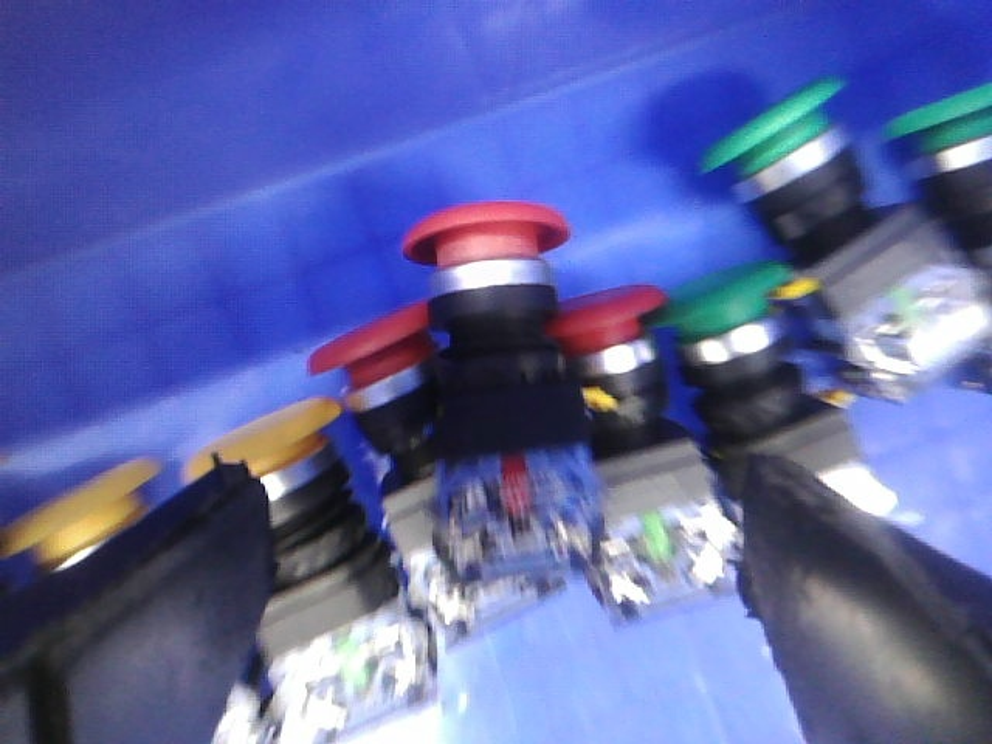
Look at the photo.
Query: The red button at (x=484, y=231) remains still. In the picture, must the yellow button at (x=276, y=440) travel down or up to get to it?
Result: up
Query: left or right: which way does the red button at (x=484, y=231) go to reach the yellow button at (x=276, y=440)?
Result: left
